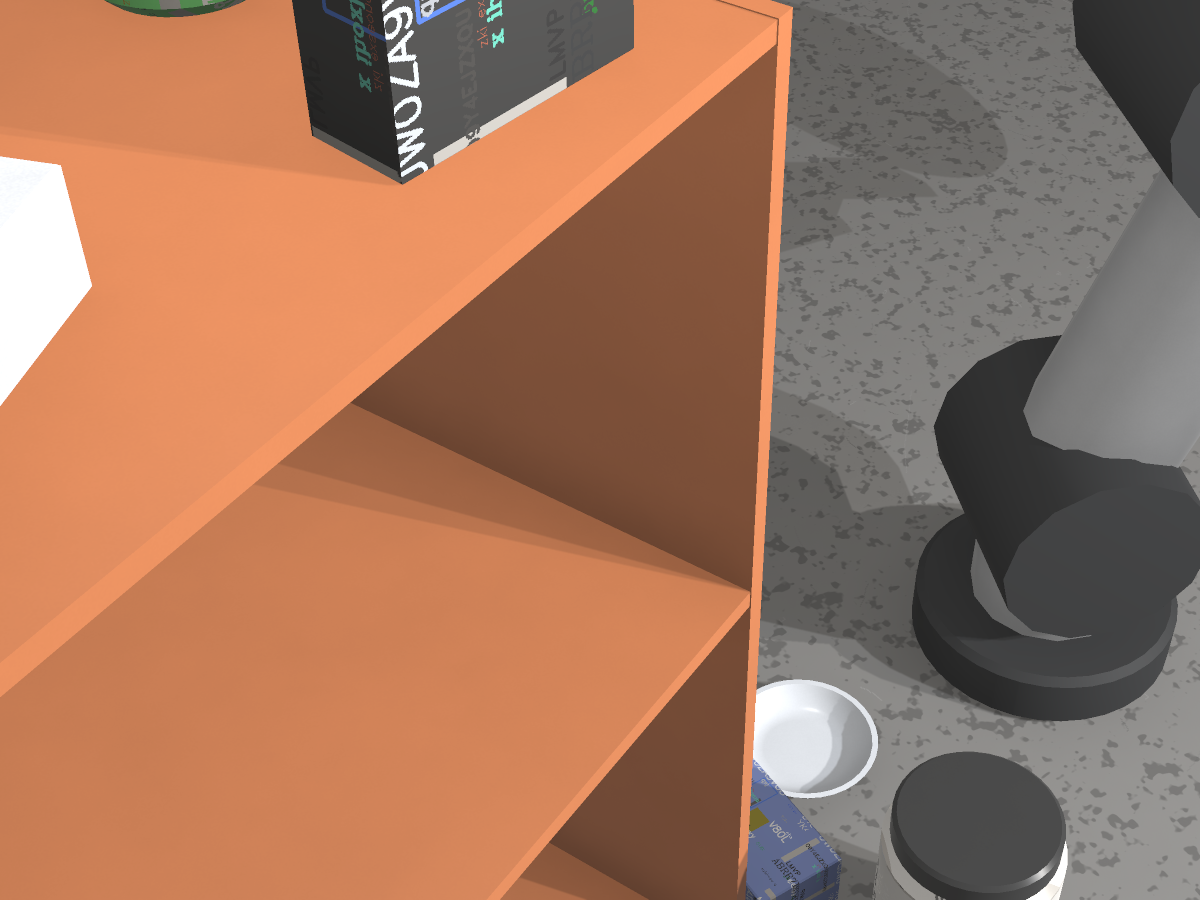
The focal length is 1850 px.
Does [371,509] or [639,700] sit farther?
[371,509]

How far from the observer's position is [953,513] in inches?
43.69

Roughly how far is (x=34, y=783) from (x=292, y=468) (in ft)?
0.581

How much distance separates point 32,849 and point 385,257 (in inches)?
11.31

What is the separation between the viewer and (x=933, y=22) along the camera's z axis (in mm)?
1536

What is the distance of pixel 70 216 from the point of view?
0.444 metres

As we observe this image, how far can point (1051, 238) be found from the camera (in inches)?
51.62

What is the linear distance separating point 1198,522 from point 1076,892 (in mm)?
192

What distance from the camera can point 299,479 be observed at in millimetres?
770

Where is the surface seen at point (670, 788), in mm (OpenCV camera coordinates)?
(32, 152, 834)

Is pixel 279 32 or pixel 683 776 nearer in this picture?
pixel 279 32

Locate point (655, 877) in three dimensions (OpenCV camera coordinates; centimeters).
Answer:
(2.7, 20.5, 88.9)

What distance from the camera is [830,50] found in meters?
1.507

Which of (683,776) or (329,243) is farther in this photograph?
(683,776)

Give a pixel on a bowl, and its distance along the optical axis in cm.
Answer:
[812,738], 98.1 cm

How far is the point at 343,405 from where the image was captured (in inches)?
17.20

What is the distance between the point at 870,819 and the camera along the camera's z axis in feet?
3.108

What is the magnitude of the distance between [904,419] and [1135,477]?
11.36 inches
